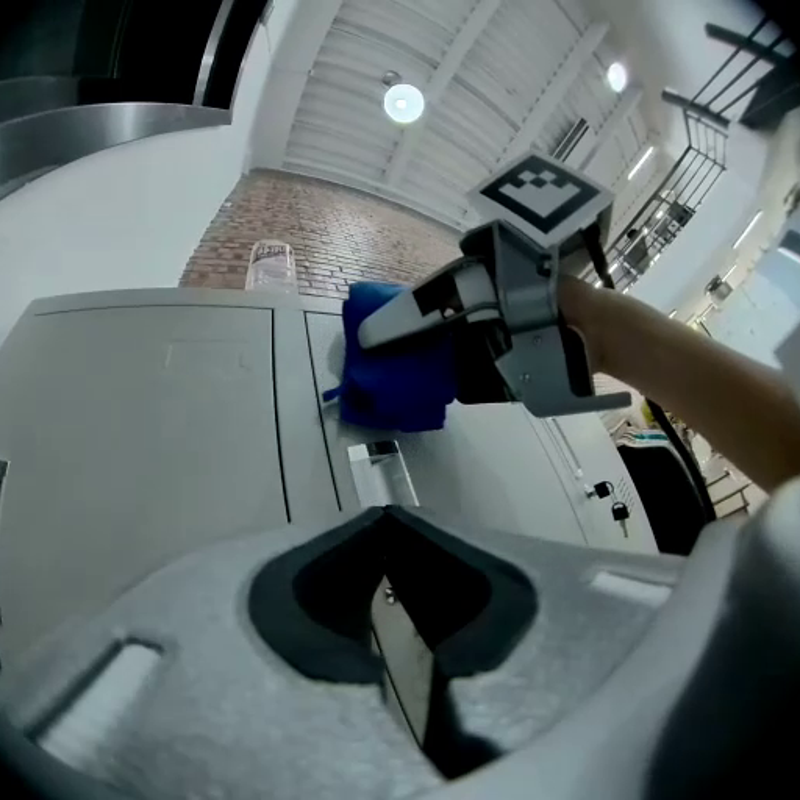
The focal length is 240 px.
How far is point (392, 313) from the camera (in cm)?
15.5
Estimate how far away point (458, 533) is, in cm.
7.7
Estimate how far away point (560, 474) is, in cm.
25.3
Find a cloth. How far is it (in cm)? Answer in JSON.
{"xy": [394, 374], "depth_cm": 16.7}
